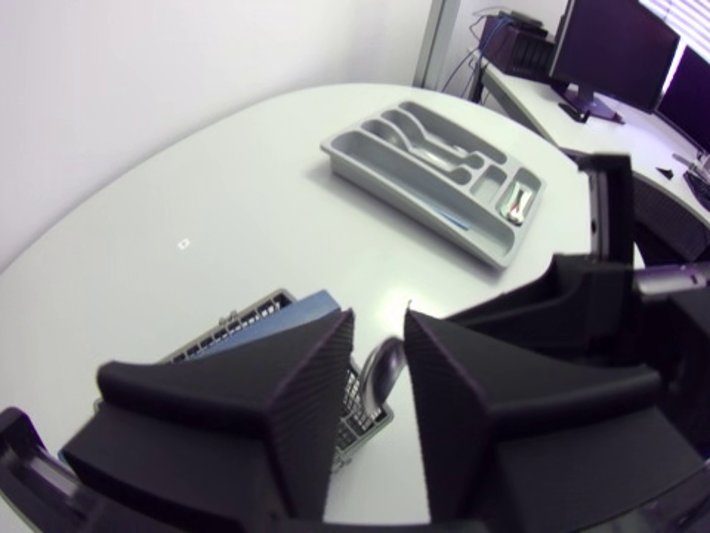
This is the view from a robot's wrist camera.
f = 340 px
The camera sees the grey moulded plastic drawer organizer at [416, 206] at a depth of 481 mm.
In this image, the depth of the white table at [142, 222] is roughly 472 mm.
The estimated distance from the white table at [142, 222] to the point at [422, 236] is 457 mm.
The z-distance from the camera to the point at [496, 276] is 473 mm.
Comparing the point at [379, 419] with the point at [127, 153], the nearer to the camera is the point at [379, 419].
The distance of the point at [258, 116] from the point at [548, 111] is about 909 mm.
